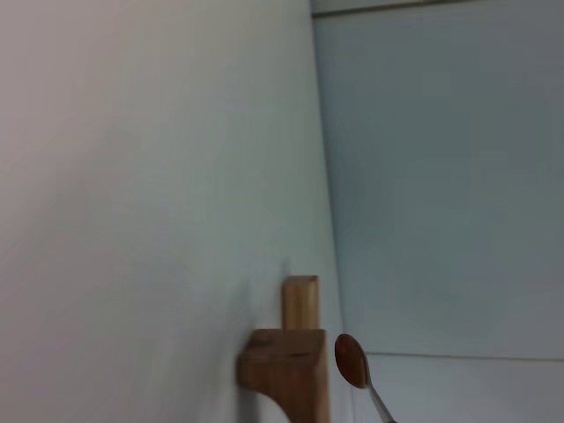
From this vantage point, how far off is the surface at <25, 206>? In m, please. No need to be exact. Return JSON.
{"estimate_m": 0.08}
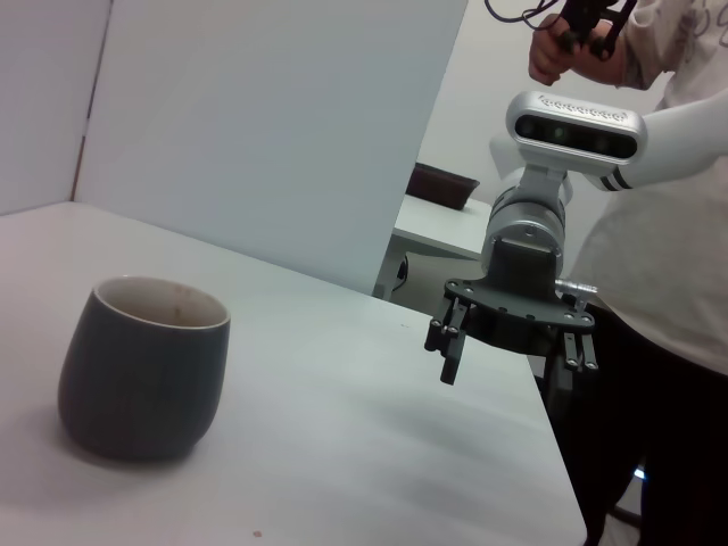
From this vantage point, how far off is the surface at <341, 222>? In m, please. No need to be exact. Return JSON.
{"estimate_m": 0.85}
